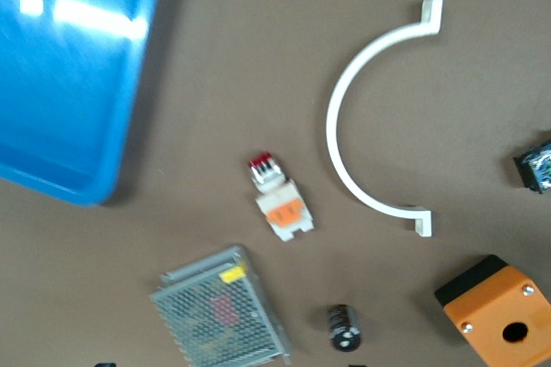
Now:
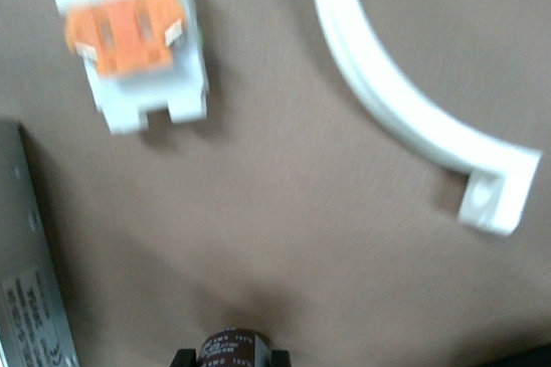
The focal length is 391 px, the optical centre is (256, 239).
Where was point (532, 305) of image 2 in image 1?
[458, 254]
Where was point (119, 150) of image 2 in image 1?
[281, 243]
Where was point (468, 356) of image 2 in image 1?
[440, 281]
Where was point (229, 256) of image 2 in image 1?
[332, 269]
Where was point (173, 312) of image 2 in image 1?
[315, 296]
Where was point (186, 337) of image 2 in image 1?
[323, 305]
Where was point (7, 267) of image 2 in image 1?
[260, 296]
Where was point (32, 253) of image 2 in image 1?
[261, 289]
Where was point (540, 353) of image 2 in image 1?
[468, 272]
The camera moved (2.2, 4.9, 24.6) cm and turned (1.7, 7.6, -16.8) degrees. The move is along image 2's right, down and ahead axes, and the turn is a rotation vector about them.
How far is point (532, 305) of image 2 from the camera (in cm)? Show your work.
In image 1: (458, 254)
Lens distortion: small
Without the rotation = (458, 254) rotated by (-1.7, -7.6, 16.8) degrees = (384, 312)
Parallax in x = 384 − 532 = -148 px
Pixels from centre = 384 − 256 = 128 px
Depth = (focal length × move right − pixels from centre × move ahead) / parallax = (391 × 2.2 − 128 × 24.6) / (-148) = (860.2 − 3148.8) / (-148) = -2288.6 / (-148) = 15.5 cm
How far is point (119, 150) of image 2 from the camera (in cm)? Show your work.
In image 1: (281, 243)
Lens distortion: small
Without the rotation = (281, 243) rotated by (-1.7, -7.6, 16.8) degrees = (226, 254)
Parallax in x = 226 − 119 = 107 px
Pixels from centre = 226 − 256 = -30 px
Depth = (focal length × move right − pixels from centre × move ahead) / parallax = (391 × 2.2 − (-30) × 24.6) / 107 = (860.2 − (-738)) / 107 = 1598.2 / 107 = 14.9 cm
